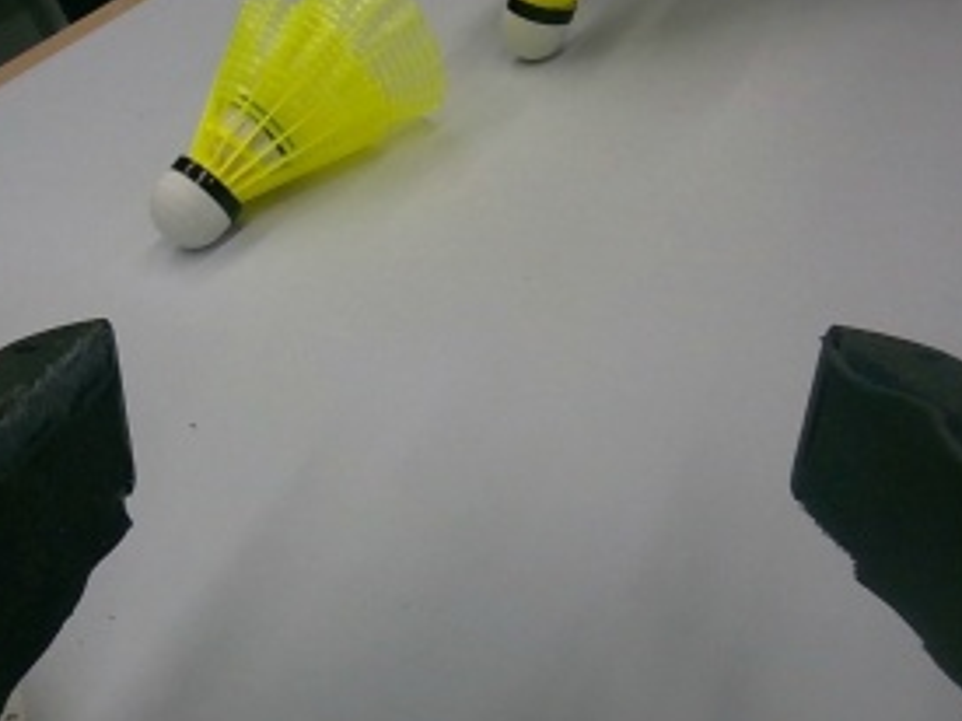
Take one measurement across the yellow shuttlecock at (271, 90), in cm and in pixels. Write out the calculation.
Physical size: about 5.2 cm
Edge pixels: (234, 28), (317, 165)
Size in pixels = sqrt((317 - 234)^2 + (165 - 28)^2) = 160 px
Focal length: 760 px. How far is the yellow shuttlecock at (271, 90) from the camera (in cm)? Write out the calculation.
Depth = focal length * physical size / size in pixels = 760 * 5.2 / 160 = 24.7 cm
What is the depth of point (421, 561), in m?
0.158
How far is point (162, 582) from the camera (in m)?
0.167
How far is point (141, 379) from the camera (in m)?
0.217
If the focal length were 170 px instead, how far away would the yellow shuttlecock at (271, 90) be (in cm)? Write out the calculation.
Depth = focal length * physical size / size in pixels = 170 * 5.2 / 160 = 5.5 cm
